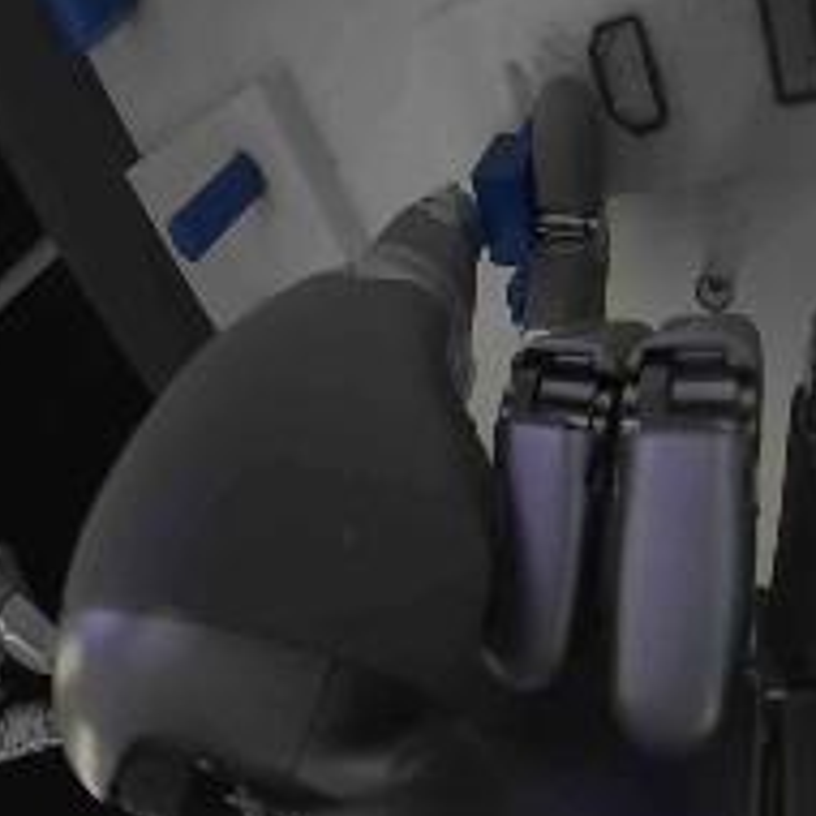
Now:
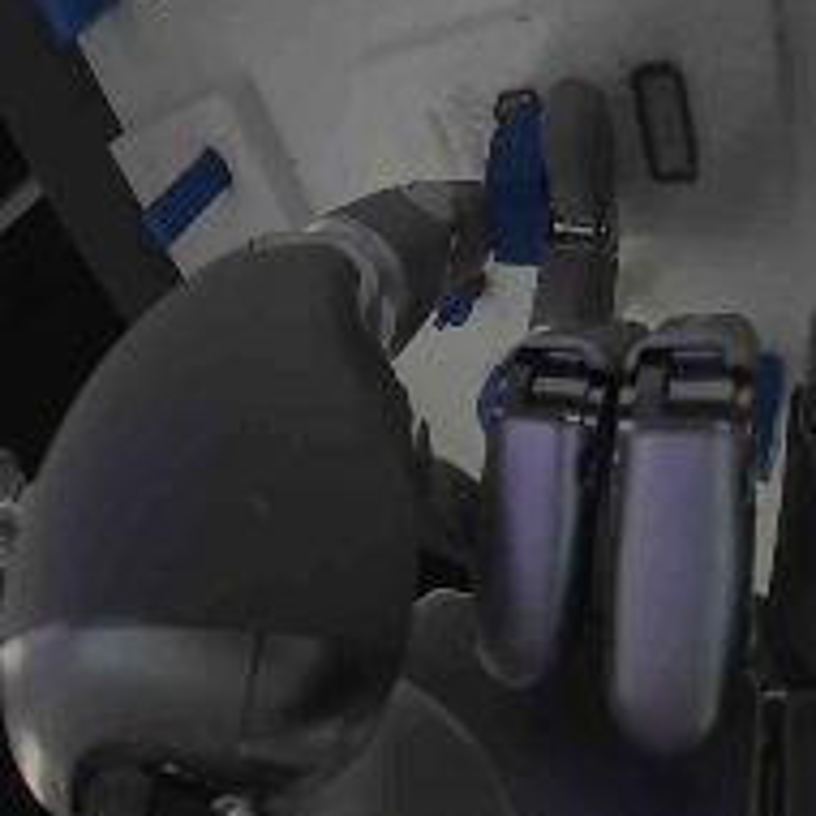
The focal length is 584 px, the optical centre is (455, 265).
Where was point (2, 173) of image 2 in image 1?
[14, 236]
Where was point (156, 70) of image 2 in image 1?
[180, 78]
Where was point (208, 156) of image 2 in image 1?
[239, 161]
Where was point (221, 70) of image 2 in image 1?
[254, 64]
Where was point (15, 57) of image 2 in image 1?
[26, 99]
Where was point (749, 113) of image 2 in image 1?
out of view
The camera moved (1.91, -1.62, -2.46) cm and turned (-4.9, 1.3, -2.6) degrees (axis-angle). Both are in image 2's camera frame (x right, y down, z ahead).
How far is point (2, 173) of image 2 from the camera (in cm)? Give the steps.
Same point in image 1: (14, 236)
Lens distortion: too large to triangulate
Depth by eye ≈ 92.4 cm
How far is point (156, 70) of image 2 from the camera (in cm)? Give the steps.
Same point in image 1: (180, 78)
Lens distortion: too large to triangulate
Depth by eye ≈ 24.3 cm
